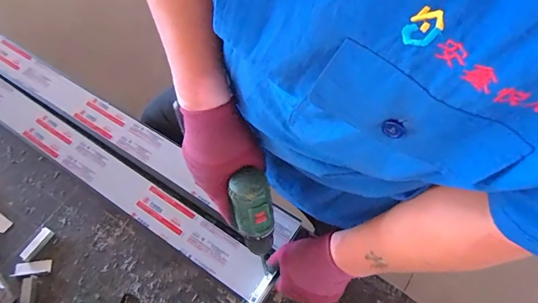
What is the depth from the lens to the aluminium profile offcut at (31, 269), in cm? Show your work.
Edges: (10, 274), (51, 270)
Actual span across the view ≈ 7.5 cm
Span in the image = √((51 − 10)² + (274 − 270)²) = 41 px
Focal length ≈ 370 px
Depth = focal length × actual span ÷ span in the image = 370 × 7.5 ÷ 41 = 67.7 cm
